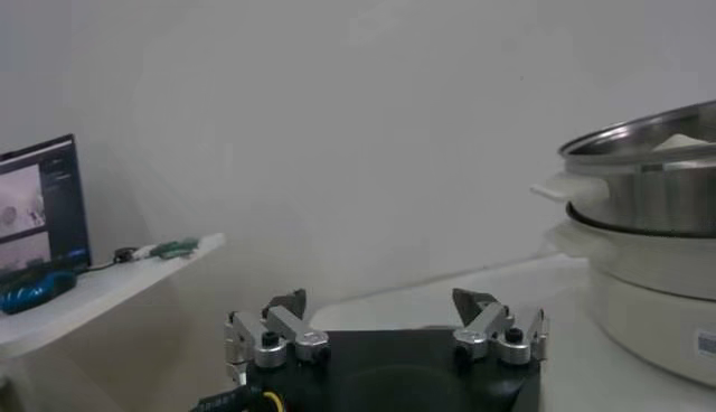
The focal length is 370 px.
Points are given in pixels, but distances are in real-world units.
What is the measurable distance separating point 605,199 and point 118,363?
1.002m

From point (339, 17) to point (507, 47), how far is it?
291 millimetres

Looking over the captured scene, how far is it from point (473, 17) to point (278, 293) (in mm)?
626

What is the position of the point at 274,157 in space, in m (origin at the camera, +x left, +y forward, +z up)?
(0.158, 0.699, 0.103)

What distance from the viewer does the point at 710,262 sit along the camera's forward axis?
0.916ft

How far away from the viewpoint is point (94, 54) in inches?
27.63

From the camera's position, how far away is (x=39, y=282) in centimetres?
44.9

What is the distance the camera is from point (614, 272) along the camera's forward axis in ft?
1.169

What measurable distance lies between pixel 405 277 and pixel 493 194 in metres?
0.226

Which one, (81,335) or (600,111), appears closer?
(600,111)

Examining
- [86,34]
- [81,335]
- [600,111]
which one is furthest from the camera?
[81,335]

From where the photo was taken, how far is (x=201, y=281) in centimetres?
77.3

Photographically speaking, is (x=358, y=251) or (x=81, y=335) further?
(x=81, y=335)

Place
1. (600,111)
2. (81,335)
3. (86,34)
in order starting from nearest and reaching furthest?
(600,111)
(86,34)
(81,335)

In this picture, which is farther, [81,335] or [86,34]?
[81,335]

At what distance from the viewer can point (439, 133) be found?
657 mm

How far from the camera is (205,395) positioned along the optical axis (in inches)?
32.91

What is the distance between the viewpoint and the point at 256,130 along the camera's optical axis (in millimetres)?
693

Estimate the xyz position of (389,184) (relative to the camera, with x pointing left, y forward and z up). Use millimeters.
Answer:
(-59, 685, 52)

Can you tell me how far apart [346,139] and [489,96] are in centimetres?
26.0

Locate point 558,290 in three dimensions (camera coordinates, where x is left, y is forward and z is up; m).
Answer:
(-0.293, 0.536, -0.114)

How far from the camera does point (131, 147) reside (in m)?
0.729

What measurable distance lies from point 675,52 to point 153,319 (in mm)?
1099
